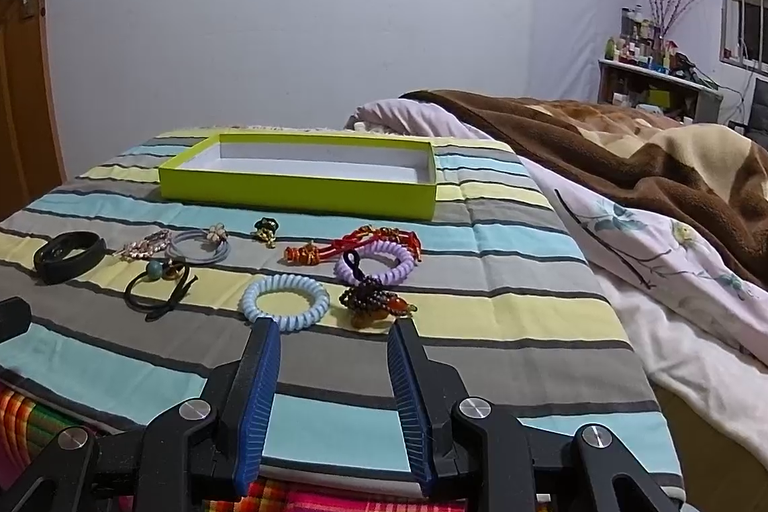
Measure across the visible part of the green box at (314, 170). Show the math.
True span ≈ 29.8 cm
Edges: (168, 160), (436, 180)
Apparent span = √((436 - 168)² + (180 - 160)²) = 269 px
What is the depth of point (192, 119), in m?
1.415
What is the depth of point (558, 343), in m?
0.214
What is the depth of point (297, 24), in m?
1.389
